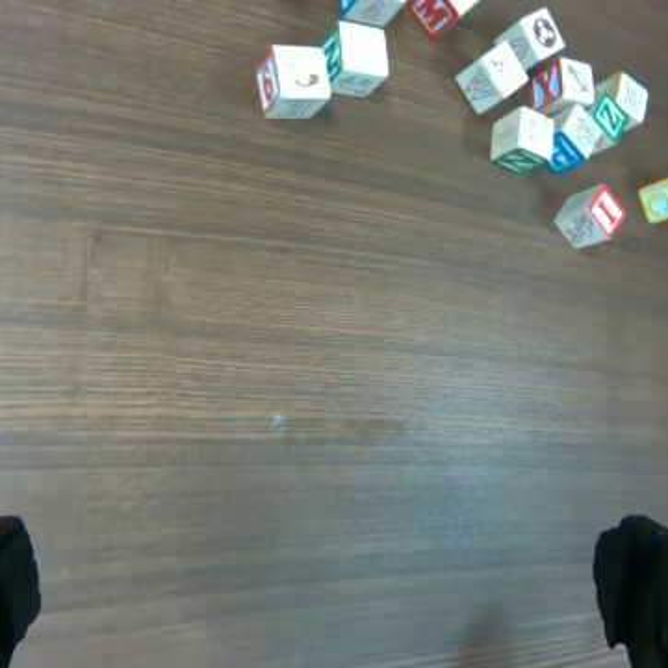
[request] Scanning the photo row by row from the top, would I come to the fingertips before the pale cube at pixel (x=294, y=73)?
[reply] no
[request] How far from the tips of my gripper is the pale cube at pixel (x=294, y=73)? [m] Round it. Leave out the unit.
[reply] 0.30
